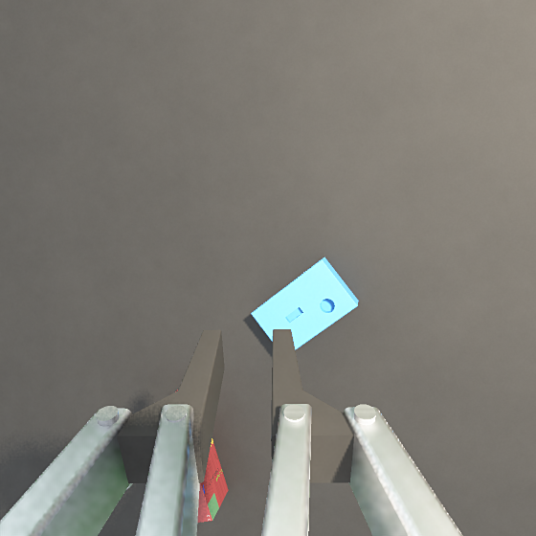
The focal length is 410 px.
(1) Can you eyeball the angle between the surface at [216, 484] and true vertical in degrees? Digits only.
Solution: 0
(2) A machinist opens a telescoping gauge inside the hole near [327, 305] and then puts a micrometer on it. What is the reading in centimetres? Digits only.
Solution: 1
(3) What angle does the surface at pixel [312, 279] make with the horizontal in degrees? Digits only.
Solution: 0
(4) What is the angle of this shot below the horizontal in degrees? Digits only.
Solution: 75
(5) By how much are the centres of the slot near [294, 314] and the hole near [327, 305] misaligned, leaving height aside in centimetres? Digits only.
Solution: 2
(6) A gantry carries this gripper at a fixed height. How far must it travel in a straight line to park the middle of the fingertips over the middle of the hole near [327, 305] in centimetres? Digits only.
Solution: 2
